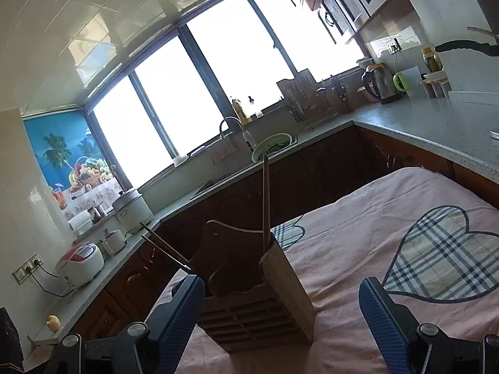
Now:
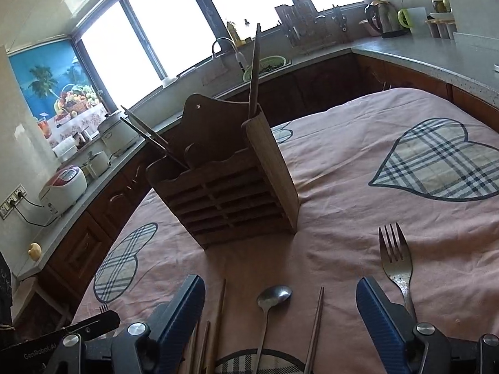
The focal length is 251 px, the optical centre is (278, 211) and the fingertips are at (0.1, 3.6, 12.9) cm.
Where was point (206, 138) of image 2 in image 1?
[226, 263]
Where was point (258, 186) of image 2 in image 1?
[277, 311]
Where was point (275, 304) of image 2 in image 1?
out of view
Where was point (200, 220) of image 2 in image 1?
[225, 333]
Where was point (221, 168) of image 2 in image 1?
[243, 298]
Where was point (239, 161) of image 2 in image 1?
[259, 293]
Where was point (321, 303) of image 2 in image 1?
out of view
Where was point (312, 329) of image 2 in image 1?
out of view
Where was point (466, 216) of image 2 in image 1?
[464, 318]
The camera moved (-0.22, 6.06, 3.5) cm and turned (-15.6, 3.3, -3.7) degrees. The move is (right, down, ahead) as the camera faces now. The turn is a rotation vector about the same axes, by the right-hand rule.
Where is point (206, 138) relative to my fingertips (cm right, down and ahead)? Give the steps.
Same point in image 1: (226, 263)
Lens distortion: too large to triangulate
Depth by eye ≈ 28.1 cm
Right of the camera ≈ -8.6 cm
Down from the camera ≈ -8.6 cm
Offset = (right, down, depth) − fingertips = (-8.6, -8.6, 28.1) − (0.1, 3.6, 12.9) = (-8.7, -12.2, 15.2) cm
Is that point where the fingertips would close? no
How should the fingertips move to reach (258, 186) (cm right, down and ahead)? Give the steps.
Same point in image 1: (277, 311)
Lens distortion: too large to triangulate
Depth by eye ≈ 24.7 cm
Right of the camera = (x − centre x) × depth ÷ focal length = (258 − 278) × 24.7 ÷ 251 = -2.0 cm
Down from the camera = (y − centre y) × depth ÷ focal length = (186 − 211) × 24.7 ÷ 251 = -2.5 cm
Offset = (right, down, depth) − fingertips = (-2.0, -2.5, 24.7) − (0.1, 3.6, 12.9) = (-2.1, -6.1, 11.8) cm
Is that point where the fingertips would close? no
